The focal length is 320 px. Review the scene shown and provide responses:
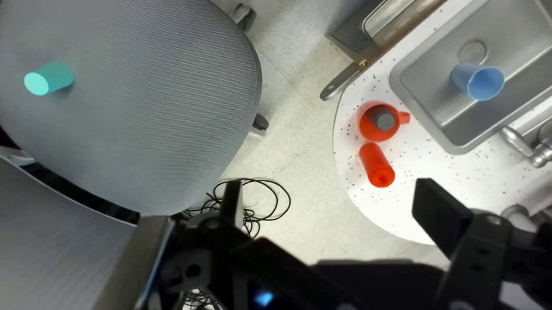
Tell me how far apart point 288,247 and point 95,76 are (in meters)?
1.012

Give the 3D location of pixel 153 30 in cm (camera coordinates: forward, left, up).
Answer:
(53.9, 20.9, 21.3)

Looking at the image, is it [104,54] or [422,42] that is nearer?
[422,42]

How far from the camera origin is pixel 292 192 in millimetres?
1231

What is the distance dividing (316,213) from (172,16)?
94.5 centimetres

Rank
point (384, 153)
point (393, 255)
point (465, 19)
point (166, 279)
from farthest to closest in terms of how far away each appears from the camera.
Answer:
1. point (393, 255)
2. point (384, 153)
3. point (465, 19)
4. point (166, 279)

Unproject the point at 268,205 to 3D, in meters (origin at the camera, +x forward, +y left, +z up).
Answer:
(1.258, 0.028, -0.198)

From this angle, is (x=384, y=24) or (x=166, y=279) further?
(x=384, y=24)

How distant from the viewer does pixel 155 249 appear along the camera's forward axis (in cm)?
9.8

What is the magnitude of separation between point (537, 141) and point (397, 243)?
0.947m

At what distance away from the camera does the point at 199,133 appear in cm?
60.4

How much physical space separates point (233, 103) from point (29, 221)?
0.445 meters

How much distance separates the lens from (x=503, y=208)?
1.740 feet

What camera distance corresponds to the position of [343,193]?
124.0 centimetres

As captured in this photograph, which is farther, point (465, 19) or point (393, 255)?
point (393, 255)

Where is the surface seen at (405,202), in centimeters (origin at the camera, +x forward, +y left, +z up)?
(53.7, -21.9, -8.0)

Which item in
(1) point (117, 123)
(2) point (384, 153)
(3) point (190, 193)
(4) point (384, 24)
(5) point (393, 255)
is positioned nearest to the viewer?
(2) point (384, 153)

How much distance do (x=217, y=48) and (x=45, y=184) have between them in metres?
0.473

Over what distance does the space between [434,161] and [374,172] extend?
13.9cm

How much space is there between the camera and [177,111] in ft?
1.935

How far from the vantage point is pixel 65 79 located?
0.564 m

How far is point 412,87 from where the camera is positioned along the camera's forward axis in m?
0.514

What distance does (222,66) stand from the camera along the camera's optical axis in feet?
1.828
